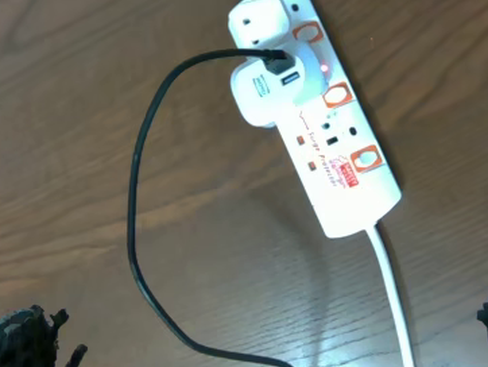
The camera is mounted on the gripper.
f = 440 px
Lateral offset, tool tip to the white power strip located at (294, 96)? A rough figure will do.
right: 0.03m
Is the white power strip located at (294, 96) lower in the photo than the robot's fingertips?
no
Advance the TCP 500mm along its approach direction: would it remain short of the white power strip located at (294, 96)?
no
